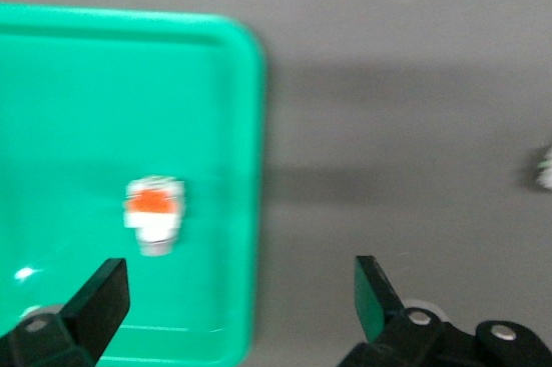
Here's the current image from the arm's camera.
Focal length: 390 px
1. If we only count the gripper's forward direction, how far is the white-bodied button from the fingertips?
14.9 cm
2. To get my fingers lined up with the white-bodied button, which way and how far do I move sideways?
left 8.1 cm
